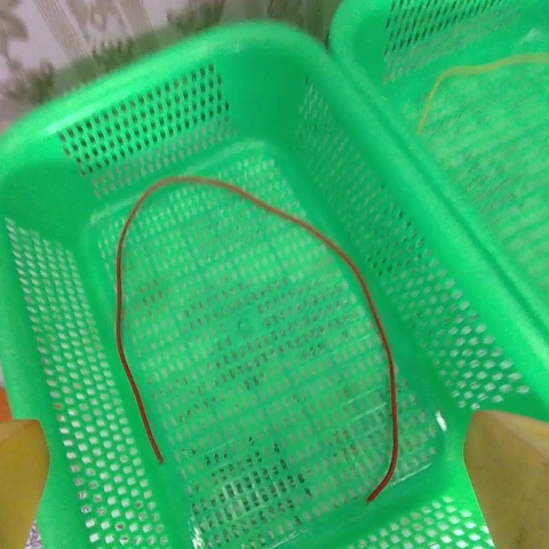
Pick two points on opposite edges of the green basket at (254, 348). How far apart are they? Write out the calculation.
True size ≈ 26.8 cm
Edge pixels: (5, 370), (482, 256)
Size in pixels = sqrt((482 - 5)^2 + (370 - 256)^2) = 490 px
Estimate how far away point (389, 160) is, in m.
0.268
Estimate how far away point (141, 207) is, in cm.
38.6
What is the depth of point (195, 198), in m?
0.384
